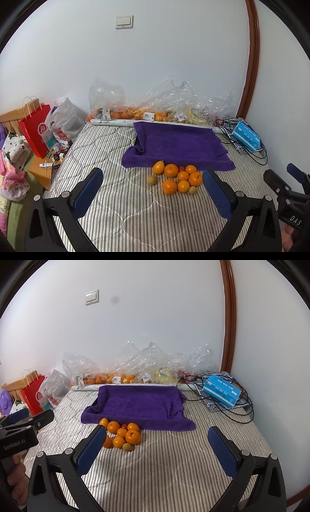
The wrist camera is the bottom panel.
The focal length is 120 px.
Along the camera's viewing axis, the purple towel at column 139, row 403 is 18.6 in out.
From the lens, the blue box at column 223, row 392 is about 16.6 in away.
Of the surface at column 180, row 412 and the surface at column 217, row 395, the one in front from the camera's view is the surface at column 180, row 412.
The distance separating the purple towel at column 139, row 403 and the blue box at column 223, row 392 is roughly 13.2 in.
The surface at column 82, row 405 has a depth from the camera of 18.5 in.
